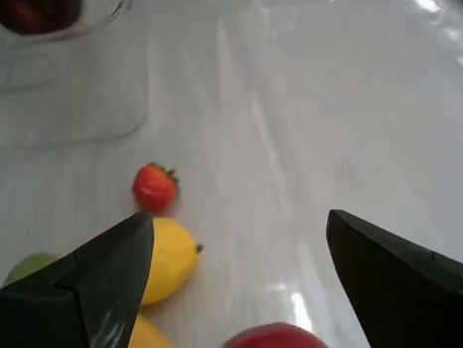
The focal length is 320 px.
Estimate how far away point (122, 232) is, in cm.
8.8
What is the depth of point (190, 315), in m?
0.205
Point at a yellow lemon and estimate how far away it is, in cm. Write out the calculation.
Pixel: (177, 250)
Edges: (168, 295), (178, 223)
Span in the image = sqrt((178 - 168)^2 + (295 - 223)^2) = 73 px
Real span ≈ 4.3 cm
Depth = focal length * real span / span in the image = 320 * 4.3 / 73 = 18.8 cm
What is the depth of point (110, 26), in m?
0.419
